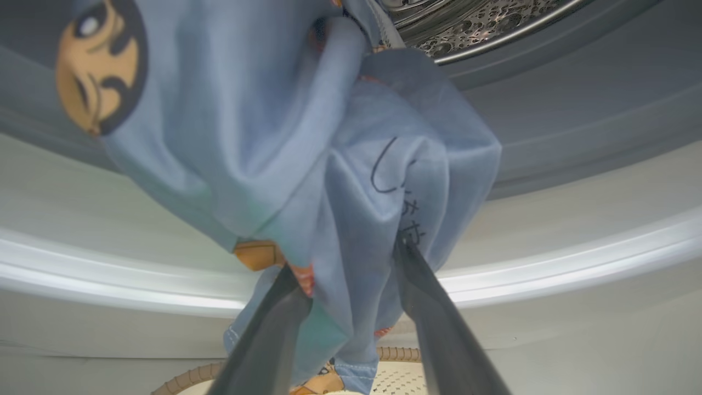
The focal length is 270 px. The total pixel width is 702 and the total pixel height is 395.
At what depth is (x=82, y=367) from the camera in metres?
0.22

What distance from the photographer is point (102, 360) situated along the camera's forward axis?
0.23 m

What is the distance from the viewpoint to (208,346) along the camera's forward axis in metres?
0.26

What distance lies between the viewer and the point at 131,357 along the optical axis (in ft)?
0.80

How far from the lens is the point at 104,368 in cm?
23.1

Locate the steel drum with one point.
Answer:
(494, 22)

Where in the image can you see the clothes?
(307, 142)

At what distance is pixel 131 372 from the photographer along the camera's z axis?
0.24 m

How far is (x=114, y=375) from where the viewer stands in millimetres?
232
